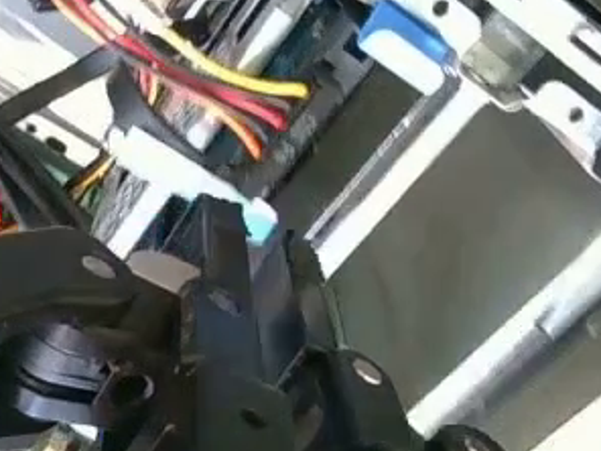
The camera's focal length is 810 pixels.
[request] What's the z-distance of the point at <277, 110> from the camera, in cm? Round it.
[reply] Around 16 cm.
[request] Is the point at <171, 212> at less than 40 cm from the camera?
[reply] yes
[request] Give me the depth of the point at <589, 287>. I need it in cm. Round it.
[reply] The camera is 18 cm from the point at <589, 287>.
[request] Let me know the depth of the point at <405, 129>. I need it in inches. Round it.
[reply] The camera is 7 in from the point at <405, 129>.
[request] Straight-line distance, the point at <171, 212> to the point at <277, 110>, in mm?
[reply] I'd say 34 mm.
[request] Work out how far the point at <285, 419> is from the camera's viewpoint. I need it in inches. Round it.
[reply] Maybe 4 in.
